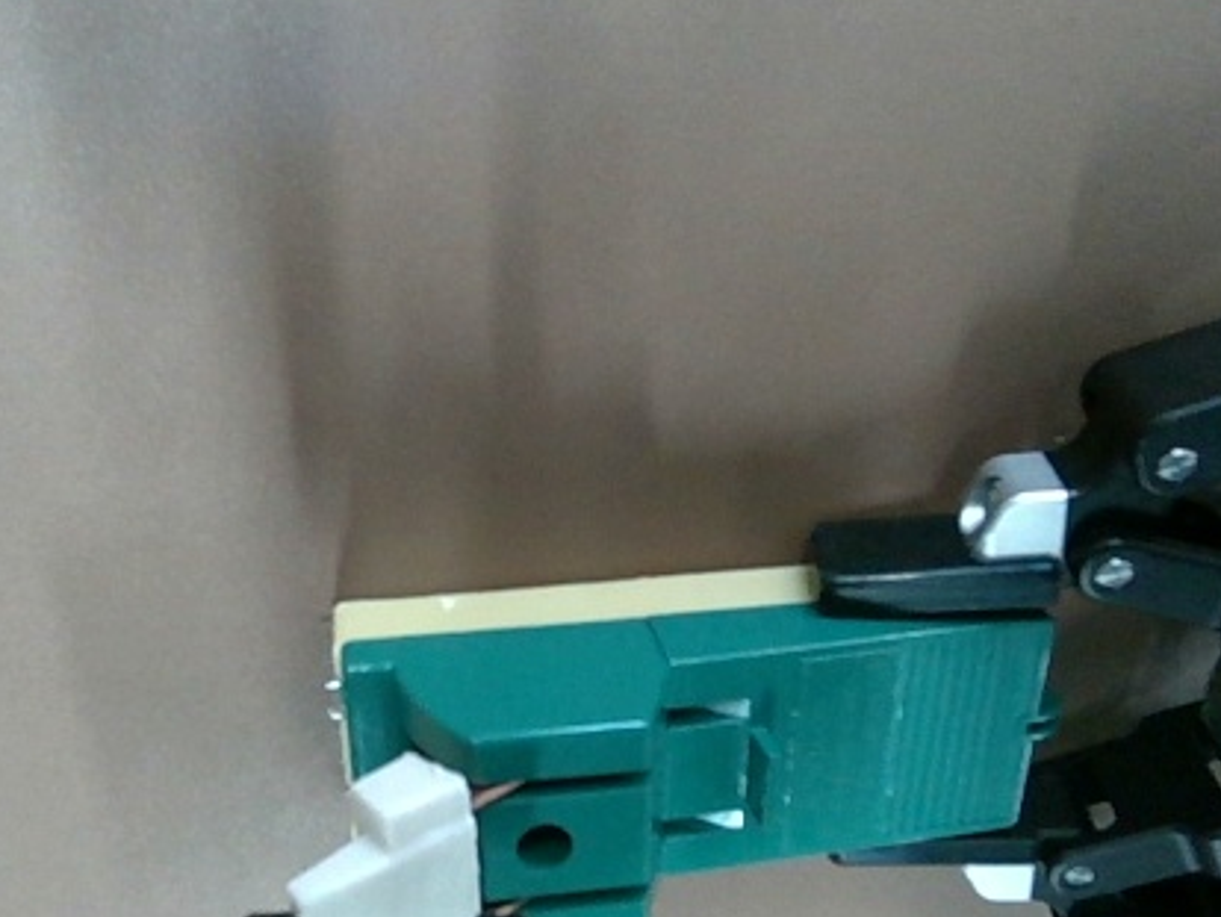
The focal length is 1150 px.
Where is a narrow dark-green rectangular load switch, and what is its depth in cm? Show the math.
Position in the image: (673, 723)
Opposite edges: (688, 575), (712, 869)
Size in the image = sqrt((712 - 688)^2 + (869 - 575)^2) = 295 px
True size: about 5.2 cm
Distance from the camera = focal length * true size / size in the image = 1150 * 5.2 / 295 = 20.3 cm
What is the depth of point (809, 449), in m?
0.20
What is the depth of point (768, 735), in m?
0.19
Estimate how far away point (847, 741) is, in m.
0.19
